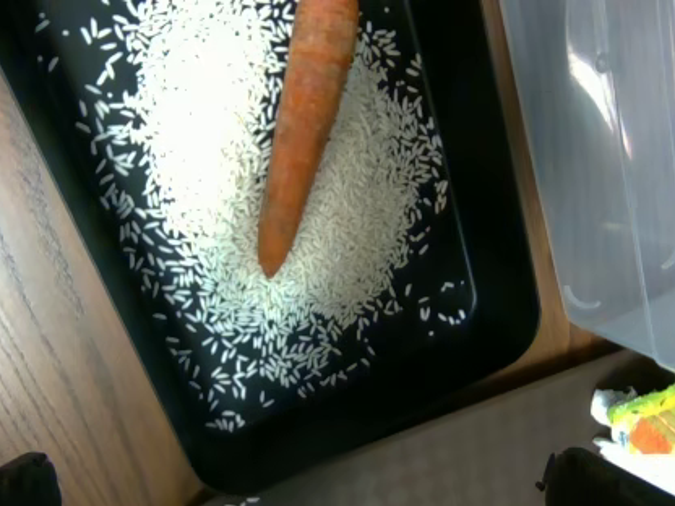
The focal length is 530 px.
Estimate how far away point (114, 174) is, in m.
0.229
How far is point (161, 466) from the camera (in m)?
0.272
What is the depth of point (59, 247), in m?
0.232
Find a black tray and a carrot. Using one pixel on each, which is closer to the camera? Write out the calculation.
Black tray: at (437, 357), depth ≈ 29.6 cm
Carrot: at (322, 46), depth ≈ 21.5 cm
Comparison: 21.5 < 29.6
Closer to the camera: carrot
